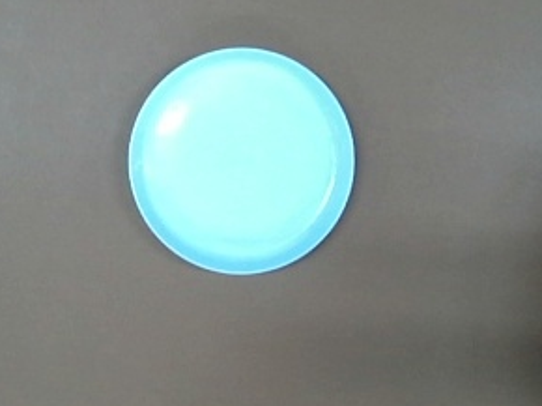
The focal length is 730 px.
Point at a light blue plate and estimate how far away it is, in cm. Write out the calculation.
Position in the image: (240, 163)
Edge pixels: (129, 161), (354, 161)
Size in the image = 354 − 129 = 225 px
Actual size ≈ 18.5 cm
Distance from the camera = focal length × actual size ÷ size in the image = 730 × 18.5 ÷ 225 = 60.0 cm
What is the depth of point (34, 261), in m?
0.622
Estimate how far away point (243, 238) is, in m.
0.613
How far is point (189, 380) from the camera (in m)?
0.629
